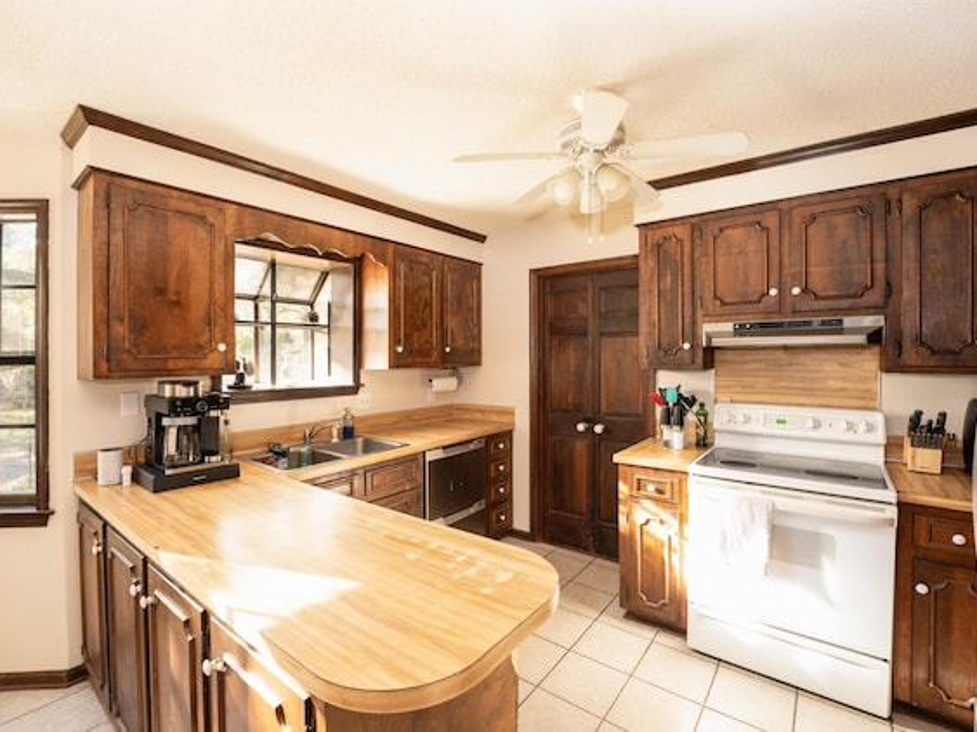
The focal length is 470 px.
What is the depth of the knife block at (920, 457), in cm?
211.5
